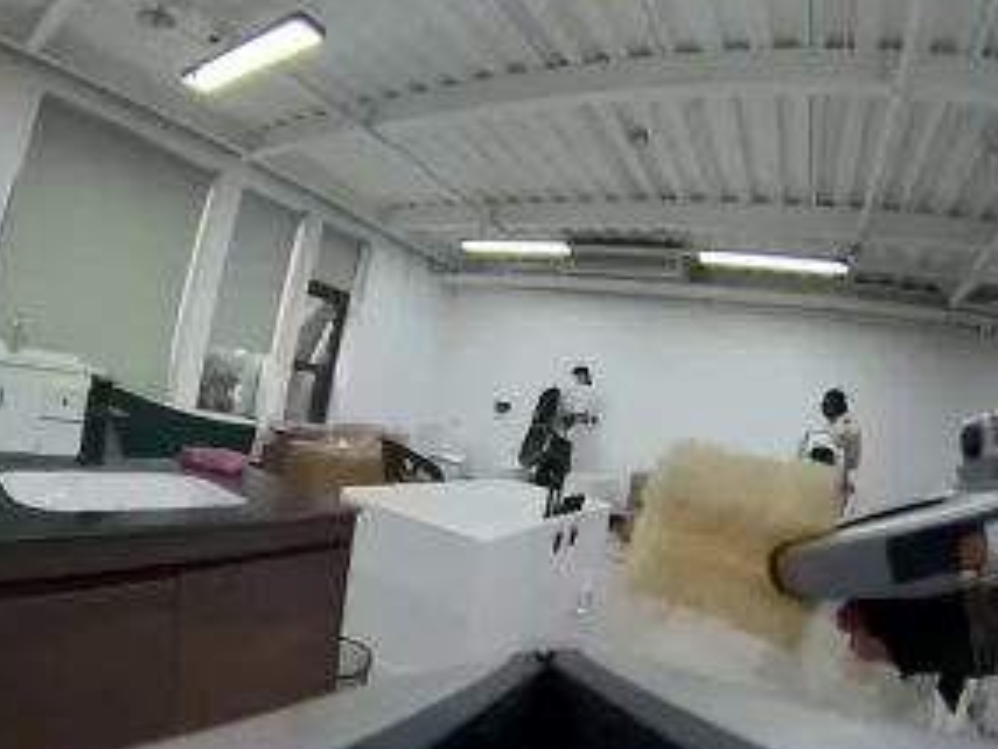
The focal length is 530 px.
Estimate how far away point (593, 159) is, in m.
3.631
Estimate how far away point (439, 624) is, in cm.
179.9
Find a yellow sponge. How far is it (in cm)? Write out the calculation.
Position in the image: (719, 512)
Edge pixels: (710, 612), (756, 457)
Apparent size = √((756 - 710)² + (612 - 457)²) = 162 px
Actual size ≈ 7.2 cm
Distance from the camera = focal length × actual size / apparent size = 530 × 7.2 / 162 = 23.6 cm
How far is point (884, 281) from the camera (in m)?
4.447
